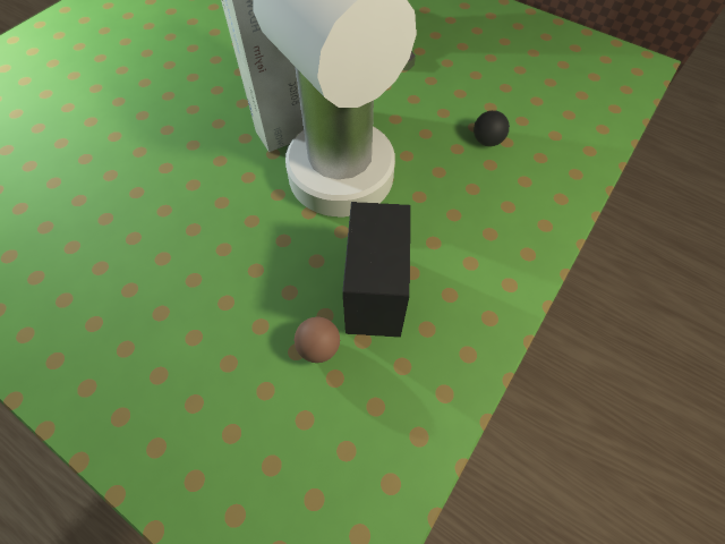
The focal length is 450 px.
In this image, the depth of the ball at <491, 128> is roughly 504 millimetres.
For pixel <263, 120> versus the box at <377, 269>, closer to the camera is the box at <377, 269>.
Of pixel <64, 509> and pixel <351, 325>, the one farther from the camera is pixel <64, 509>.
